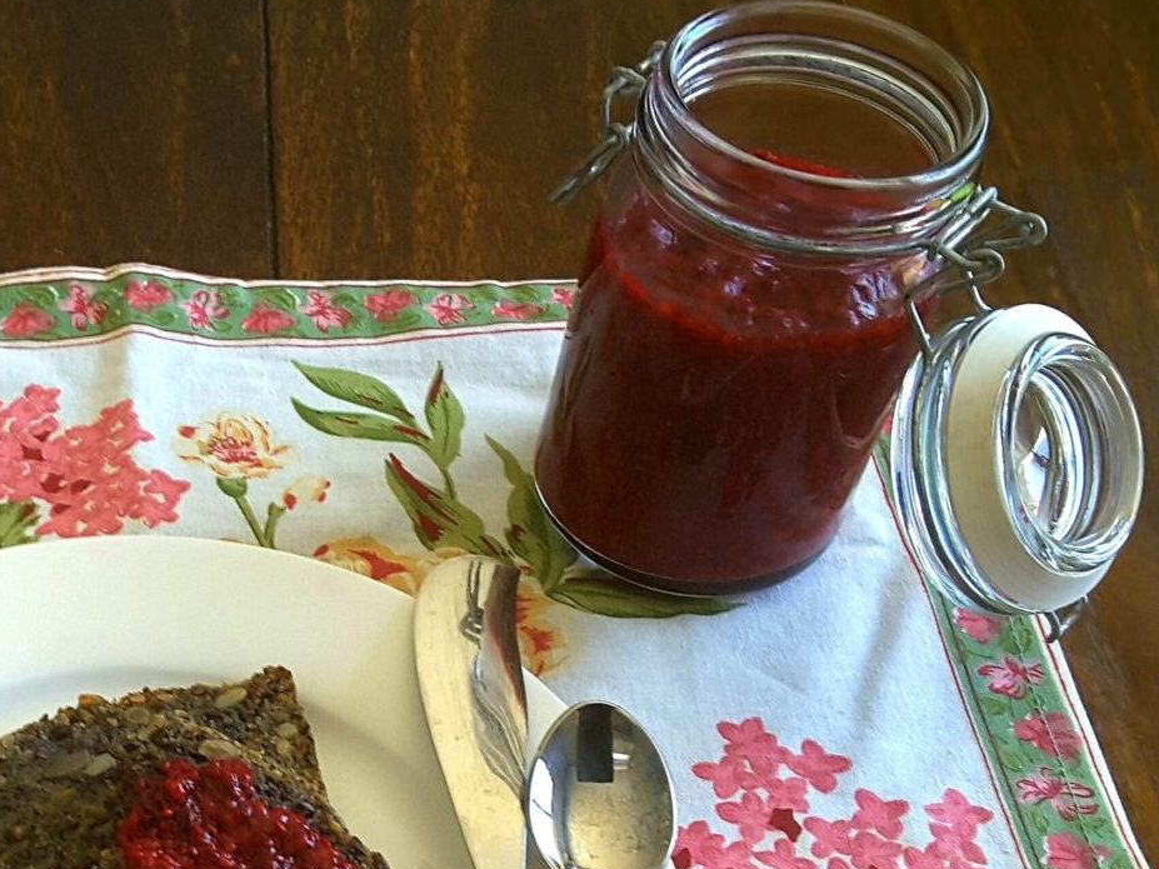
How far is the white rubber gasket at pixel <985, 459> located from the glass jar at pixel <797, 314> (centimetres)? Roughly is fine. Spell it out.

five centimetres

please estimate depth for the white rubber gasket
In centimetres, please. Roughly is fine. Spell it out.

forty-nine centimetres

